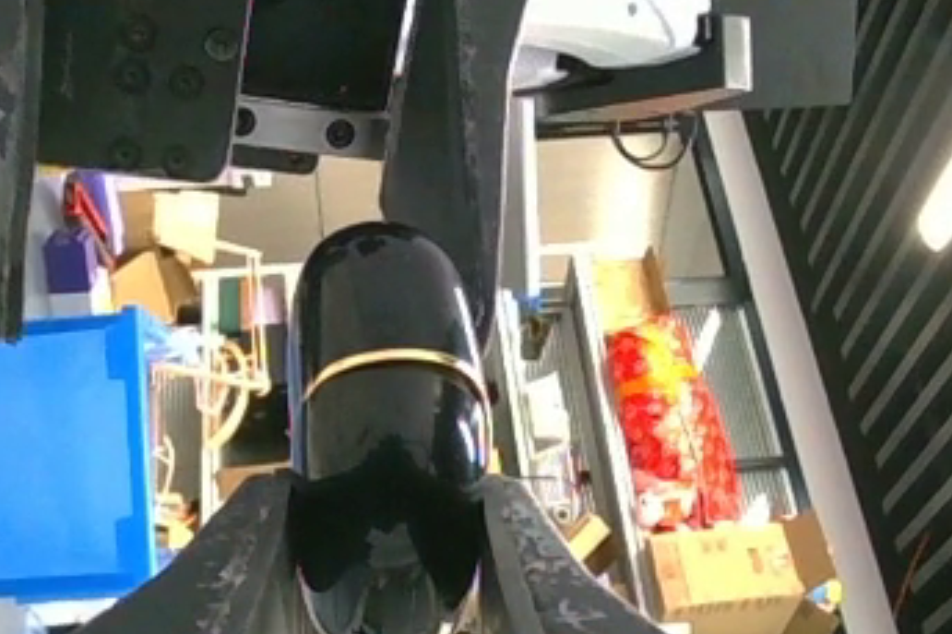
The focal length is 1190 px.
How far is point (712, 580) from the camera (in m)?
3.860
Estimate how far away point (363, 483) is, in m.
0.126
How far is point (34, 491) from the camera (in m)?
0.643
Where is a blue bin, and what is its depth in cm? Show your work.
Location: (45, 400)
Opposite edges: (49, 322), (49, 599)
Size in pixels = 599 − 322 = 277 px
True size ≈ 15.1 cm
Depth = focal length × true size ÷ size in pixels = 1190 × 15.1 ÷ 277 = 64.9 cm
